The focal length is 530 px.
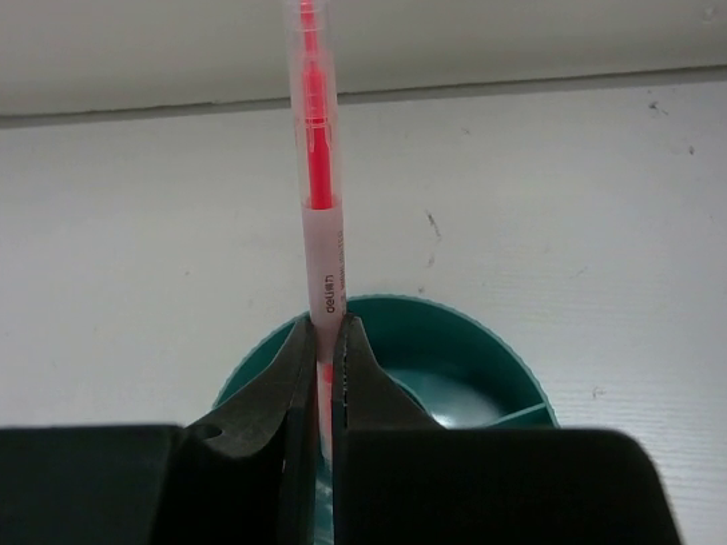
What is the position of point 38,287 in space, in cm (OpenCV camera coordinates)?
(-26.2, 1.2, 41.6)

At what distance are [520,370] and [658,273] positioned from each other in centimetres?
15.7

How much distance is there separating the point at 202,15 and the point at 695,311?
1.318 ft

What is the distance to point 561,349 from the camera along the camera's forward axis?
1.008ft

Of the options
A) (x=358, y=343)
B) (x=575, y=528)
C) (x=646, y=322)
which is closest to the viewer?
(x=575, y=528)

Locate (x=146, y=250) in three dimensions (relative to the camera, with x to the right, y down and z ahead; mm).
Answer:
(-171, -17, 410)

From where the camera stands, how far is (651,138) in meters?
0.362

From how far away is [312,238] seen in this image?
12.8cm

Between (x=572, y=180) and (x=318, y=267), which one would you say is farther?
(x=572, y=180)

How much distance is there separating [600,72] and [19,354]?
1.607ft

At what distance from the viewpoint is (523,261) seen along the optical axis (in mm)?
339

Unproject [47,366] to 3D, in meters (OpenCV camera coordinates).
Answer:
(-0.230, 0.069, 0.377)

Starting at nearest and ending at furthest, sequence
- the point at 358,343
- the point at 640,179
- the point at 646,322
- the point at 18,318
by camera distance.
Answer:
the point at 358,343 → the point at 646,322 → the point at 640,179 → the point at 18,318

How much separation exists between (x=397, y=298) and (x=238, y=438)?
0.171 meters

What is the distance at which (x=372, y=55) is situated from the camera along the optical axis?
0.420m

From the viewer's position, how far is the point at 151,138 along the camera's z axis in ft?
1.555

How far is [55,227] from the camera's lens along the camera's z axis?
0.445 meters

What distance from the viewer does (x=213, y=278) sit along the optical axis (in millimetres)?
383

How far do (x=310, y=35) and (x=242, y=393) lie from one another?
0.236 ft

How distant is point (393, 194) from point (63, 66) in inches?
13.47

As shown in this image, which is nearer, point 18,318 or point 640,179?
point 640,179

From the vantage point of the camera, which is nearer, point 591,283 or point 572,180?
point 591,283

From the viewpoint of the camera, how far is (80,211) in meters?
0.448
